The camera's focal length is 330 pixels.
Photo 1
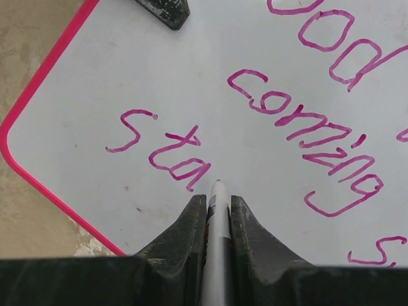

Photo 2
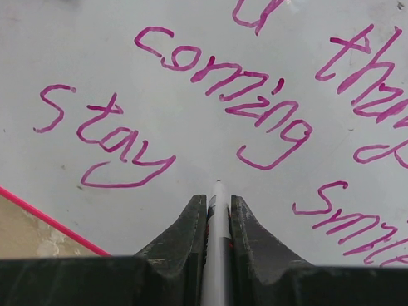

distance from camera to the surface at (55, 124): 205 millimetres
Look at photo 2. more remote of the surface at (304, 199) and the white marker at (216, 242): the surface at (304, 199)
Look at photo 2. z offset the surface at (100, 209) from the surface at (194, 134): 35 millimetres
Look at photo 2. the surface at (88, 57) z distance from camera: 186 millimetres
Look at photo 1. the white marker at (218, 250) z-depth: 101 millimetres
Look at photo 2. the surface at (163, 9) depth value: 173 millimetres
